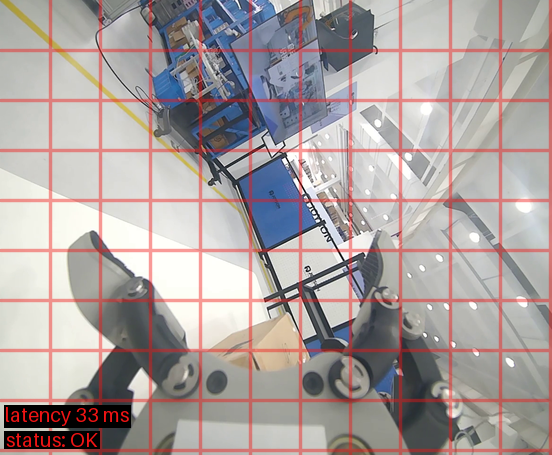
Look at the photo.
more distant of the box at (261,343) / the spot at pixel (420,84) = The spot at pixel (420,84).
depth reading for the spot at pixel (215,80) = 2.42 metres.
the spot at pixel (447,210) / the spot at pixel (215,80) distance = 5.14 metres.
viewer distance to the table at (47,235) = 0.26 metres.
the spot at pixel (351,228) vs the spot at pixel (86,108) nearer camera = The spot at pixel (86,108).
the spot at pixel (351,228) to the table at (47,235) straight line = 5.71 metres.
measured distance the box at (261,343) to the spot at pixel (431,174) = 5.26 metres.
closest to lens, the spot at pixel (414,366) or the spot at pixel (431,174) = The spot at pixel (414,366).
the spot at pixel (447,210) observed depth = 4.84 metres.
